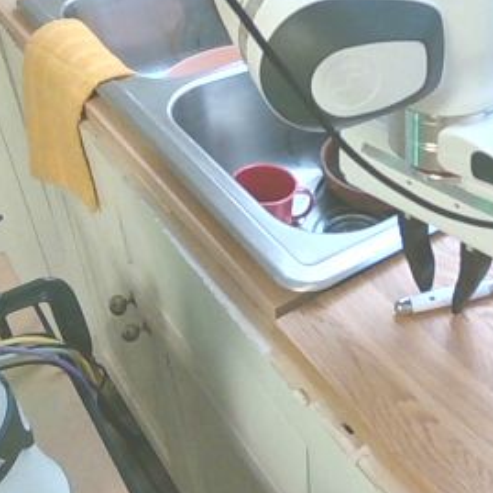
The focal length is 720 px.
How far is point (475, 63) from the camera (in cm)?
44.6
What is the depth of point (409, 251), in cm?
61.5
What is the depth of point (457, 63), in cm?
44.2
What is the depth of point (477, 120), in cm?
47.0
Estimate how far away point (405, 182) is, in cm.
55.9
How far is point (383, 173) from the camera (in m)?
0.574
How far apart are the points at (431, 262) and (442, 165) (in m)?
0.169
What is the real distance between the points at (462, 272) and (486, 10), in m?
0.231
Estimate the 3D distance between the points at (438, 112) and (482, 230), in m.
0.106
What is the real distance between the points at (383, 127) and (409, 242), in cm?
11.3
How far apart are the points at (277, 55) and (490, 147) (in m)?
0.154
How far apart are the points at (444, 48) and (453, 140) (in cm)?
7.0
